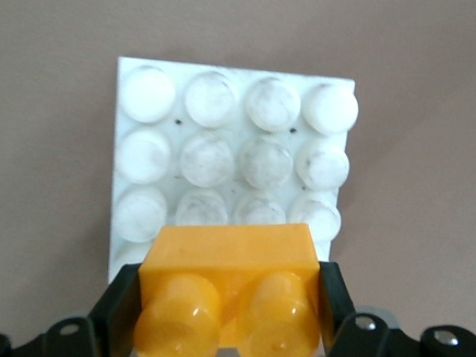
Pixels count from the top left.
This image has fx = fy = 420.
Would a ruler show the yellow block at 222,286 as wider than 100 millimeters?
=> No.
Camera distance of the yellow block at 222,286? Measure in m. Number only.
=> 0.142
